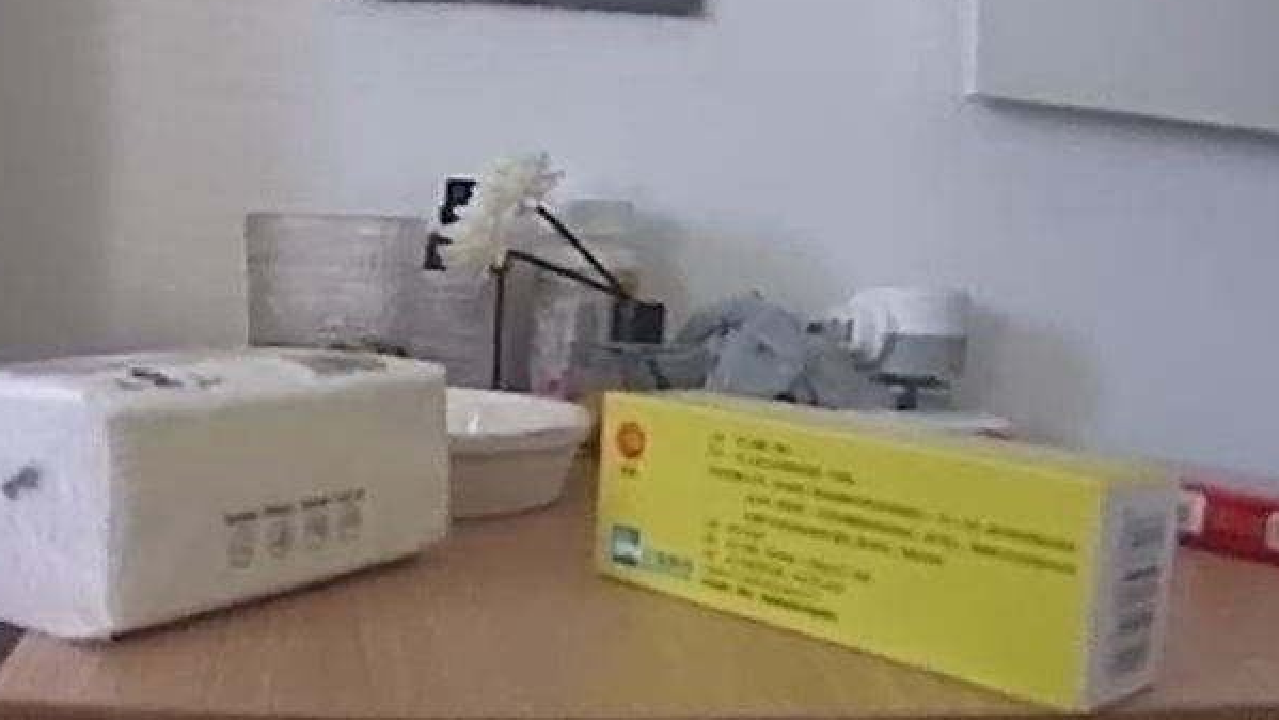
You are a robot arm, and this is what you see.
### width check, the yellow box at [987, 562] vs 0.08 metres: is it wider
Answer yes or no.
No.

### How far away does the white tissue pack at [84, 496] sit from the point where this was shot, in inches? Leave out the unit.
13.8

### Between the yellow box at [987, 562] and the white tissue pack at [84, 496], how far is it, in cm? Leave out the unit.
20.5

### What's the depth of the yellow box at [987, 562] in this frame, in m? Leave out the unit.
0.344

